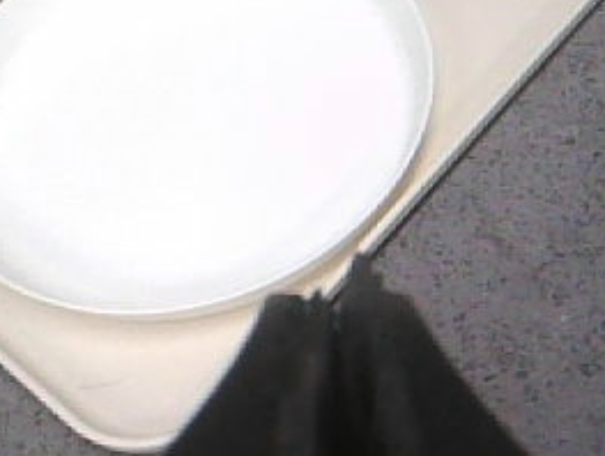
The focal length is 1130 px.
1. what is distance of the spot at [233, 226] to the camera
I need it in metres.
0.385 m
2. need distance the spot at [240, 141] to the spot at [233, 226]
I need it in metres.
0.037 m
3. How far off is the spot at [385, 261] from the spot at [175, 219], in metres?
0.074 m
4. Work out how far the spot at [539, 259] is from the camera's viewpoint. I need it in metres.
0.366 m
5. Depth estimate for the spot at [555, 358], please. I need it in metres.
0.347 m
